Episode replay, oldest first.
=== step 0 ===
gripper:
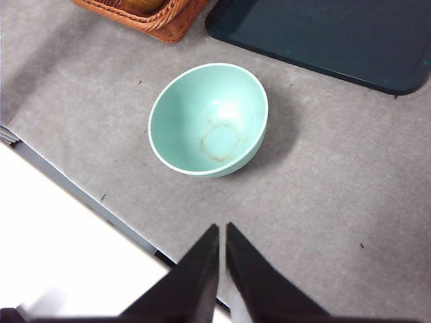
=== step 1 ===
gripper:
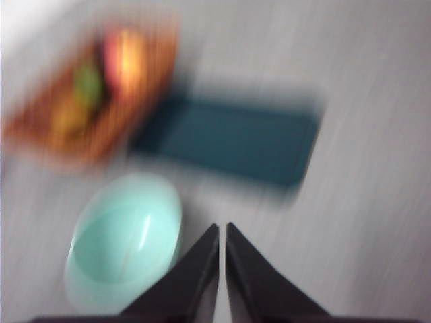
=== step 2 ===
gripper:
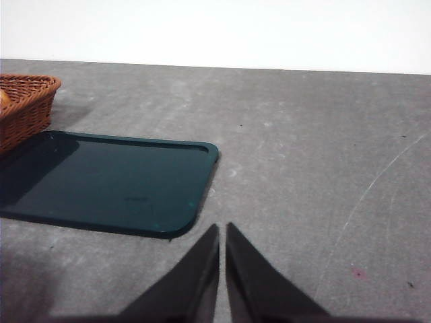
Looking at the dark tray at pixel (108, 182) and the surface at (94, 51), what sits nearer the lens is the dark tray at pixel (108, 182).
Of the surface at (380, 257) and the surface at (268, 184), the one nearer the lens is the surface at (380, 257).
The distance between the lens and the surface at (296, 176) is 347 mm.
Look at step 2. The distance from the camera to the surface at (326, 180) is 340 mm.
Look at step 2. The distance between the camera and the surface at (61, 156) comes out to 392 mm.
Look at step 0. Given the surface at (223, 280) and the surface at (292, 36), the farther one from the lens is the surface at (292, 36).
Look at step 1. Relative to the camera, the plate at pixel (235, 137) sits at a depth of 448 mm.
